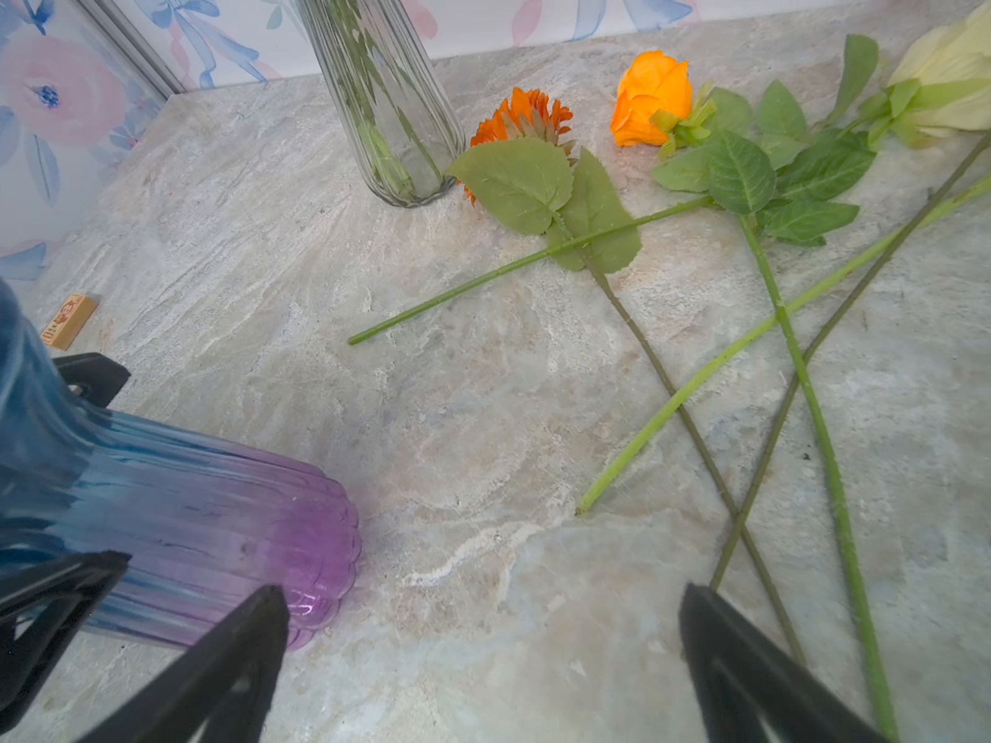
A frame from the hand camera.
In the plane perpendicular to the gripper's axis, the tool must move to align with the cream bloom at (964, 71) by 31.2 centimetres to the right and 13.0 centimetres up.
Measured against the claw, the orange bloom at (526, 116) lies right.
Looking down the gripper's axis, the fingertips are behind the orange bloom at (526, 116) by 31.5 centimetres.
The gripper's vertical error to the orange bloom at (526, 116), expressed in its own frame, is 10.9 centimetres up.
